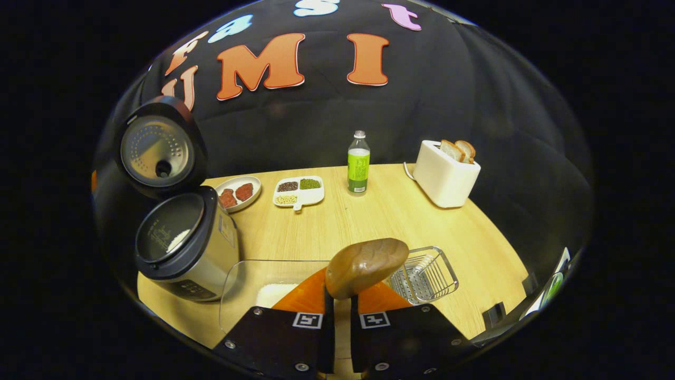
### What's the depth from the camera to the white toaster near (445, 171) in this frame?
That's 39.3 centimetres.

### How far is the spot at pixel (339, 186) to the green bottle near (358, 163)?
I get 14.6 centimetres.

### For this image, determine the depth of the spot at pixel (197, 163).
The depth is 23.9 centimetres.

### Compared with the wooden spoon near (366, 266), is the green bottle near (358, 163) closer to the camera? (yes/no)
no

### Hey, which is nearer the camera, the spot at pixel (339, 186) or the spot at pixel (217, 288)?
Going with the spot at pixel (217, 288).

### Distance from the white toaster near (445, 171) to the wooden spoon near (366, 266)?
Around 43.5 centimetres.

